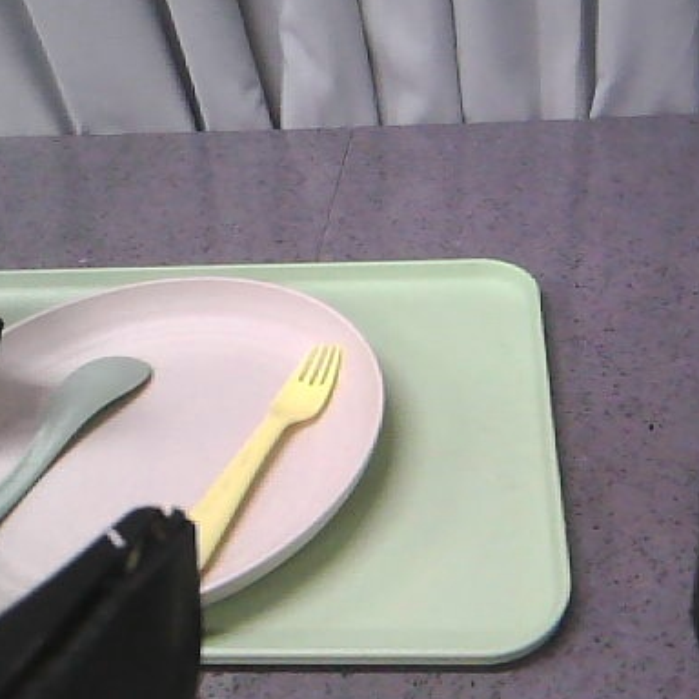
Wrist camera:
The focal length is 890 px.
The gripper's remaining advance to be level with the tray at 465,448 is 0.276 m.
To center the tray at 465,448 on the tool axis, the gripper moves 0.015 m to the right and 0.134 m down.
